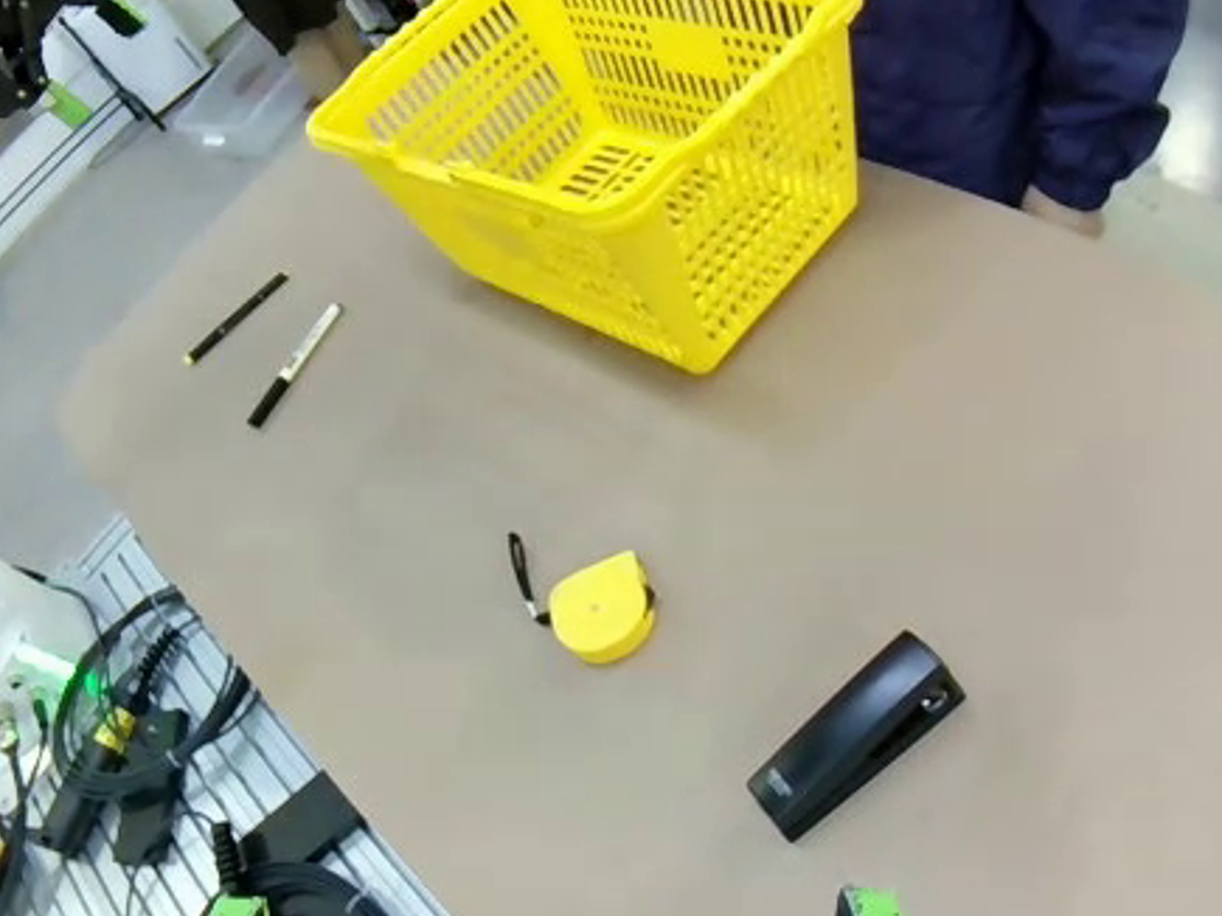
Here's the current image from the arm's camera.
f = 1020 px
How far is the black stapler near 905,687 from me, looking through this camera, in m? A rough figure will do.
about 0.46 meters
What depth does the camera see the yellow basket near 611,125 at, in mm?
about 825 millimeters
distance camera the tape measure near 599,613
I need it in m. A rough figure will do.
about 0.59 meters
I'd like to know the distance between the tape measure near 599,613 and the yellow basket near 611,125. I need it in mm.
about 483 millimeters
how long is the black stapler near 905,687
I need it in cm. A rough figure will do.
about 11 centimeters
